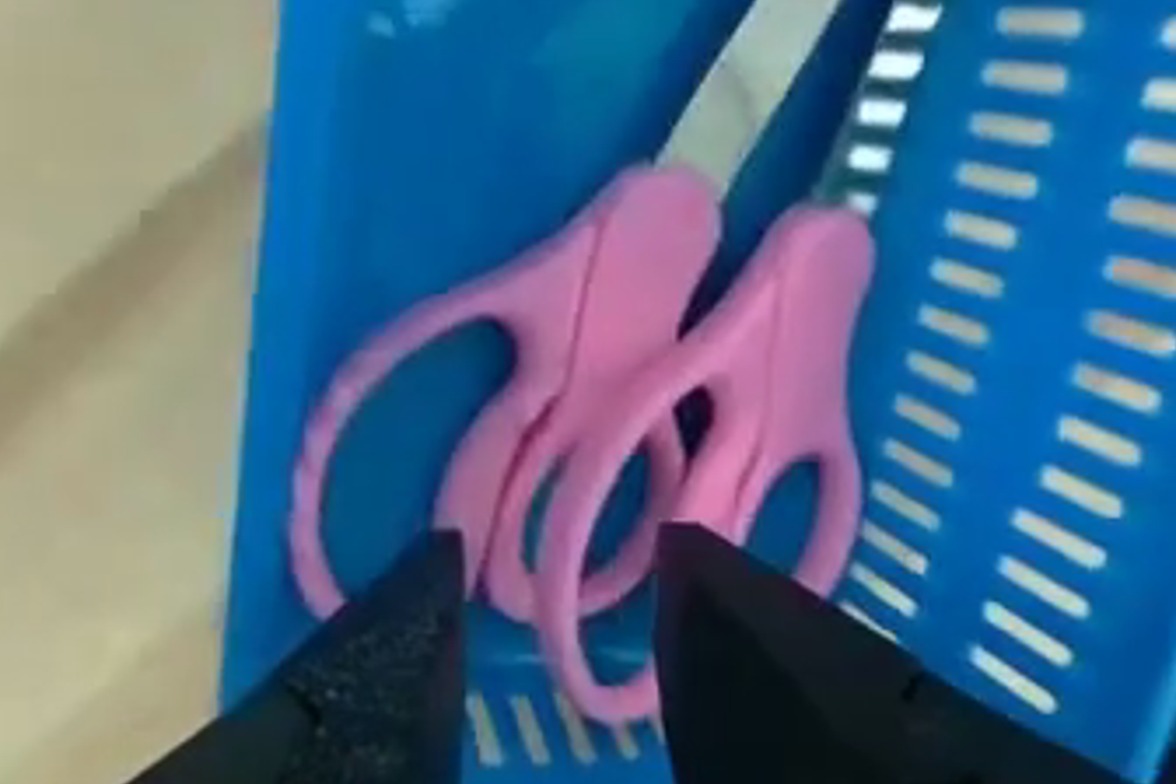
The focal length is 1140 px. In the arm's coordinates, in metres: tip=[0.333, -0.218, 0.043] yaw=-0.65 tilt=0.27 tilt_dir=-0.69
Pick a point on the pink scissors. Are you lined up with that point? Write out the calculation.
Pink scissors: pixel (593, 295)
Spot straight below the gripper: (428, 378)
Gap right in the picture ~ 0.020 m
Gap up in the picture ~ 0.014 m
Picture right, in the arm's axes = (cos(yaw), sin(yaw)) = (cos(-0.65), sin(-0.65)) = (0.796, -0.605)
Picture up, in the arm's axes = (-sin(yaw), cos(yaw)) = (0.605, 0.796)
Move = gap right * picture right + gap up * picture up = 0.020 * (0.796, -0.605) + 0.014 * (0.605, 0.796) = (0.024, -0.001) m
Target = tip + move = (0.333, -0.218) + (0.024, -0.001) = (0.357, -0.219) m
Length of the move = sqrt(0.024**2 + (-0.001)**2) = 0.024 m
Lined up (within 0.02 m)? 0.024 >= 0.02, so no
